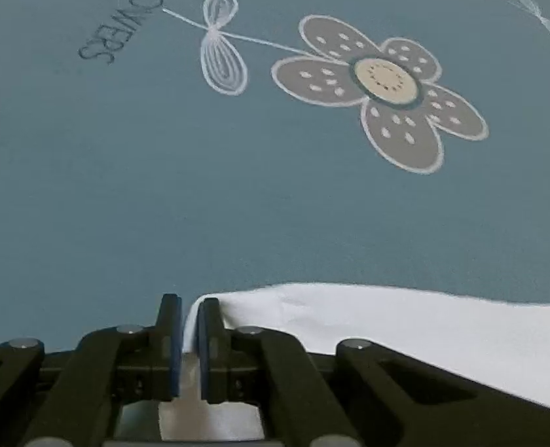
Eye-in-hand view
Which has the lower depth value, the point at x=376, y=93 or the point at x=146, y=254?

the point at x=146, y=254

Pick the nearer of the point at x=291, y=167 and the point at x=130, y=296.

the point at x=130, y=296

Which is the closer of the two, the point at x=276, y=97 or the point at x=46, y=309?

the point at x=46, y=309

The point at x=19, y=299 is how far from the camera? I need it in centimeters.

20.7 cm

